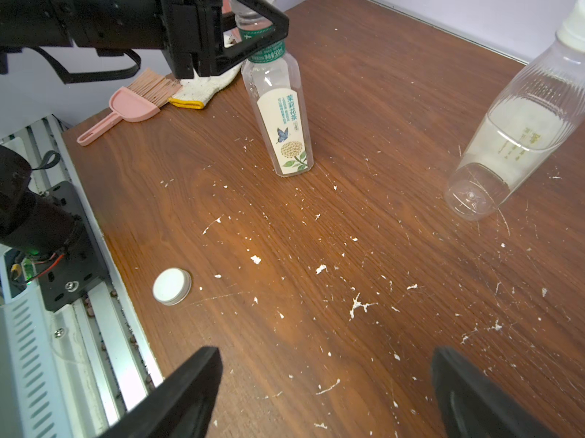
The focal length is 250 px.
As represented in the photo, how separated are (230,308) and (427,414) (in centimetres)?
22.4

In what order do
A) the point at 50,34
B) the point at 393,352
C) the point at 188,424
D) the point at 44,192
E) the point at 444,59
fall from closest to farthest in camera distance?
1. the point at 188,424
2. the point at 50,34
3. the point at 393,352
4. the point at 44,192
5. the point at 444,59

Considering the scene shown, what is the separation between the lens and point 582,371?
20.8 centimetres

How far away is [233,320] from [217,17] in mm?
270

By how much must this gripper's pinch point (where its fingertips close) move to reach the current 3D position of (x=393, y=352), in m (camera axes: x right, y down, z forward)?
(0.096, 0.078, 0.150)

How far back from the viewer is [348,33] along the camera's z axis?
56.2cm

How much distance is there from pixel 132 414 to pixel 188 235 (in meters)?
0.310

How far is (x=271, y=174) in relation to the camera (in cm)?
38.5

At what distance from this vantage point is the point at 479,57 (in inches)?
17.77

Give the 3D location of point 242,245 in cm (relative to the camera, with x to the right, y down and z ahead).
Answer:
(-6.4, 3.3, 33.3)

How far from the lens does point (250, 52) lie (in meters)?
0.226

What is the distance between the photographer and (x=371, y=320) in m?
0.263

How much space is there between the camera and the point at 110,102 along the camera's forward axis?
51.3 centimetres

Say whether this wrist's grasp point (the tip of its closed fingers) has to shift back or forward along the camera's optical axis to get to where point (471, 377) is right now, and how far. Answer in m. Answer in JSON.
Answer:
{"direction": "back", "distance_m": 0.024}

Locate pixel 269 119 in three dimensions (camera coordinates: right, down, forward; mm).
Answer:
(-24, -104, 278)

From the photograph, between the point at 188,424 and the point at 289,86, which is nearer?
the point at 188,424

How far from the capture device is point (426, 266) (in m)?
0.280

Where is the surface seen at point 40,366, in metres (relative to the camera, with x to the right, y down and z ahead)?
(-0.276, 0.152, 0.298)

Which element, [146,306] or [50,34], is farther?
[146,306]

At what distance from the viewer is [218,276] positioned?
31.9cm

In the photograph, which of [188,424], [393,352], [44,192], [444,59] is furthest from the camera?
[444,59]

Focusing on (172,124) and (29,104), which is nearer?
(172,124)

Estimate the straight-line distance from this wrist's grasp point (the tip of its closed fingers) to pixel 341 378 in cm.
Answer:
18.2

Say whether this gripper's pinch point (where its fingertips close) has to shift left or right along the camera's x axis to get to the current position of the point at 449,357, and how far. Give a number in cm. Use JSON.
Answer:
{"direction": "right", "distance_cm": 4.5}

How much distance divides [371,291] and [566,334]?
19.7 cm

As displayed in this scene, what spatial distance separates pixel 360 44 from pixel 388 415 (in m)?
0.621

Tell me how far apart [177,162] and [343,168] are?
0.275 metres
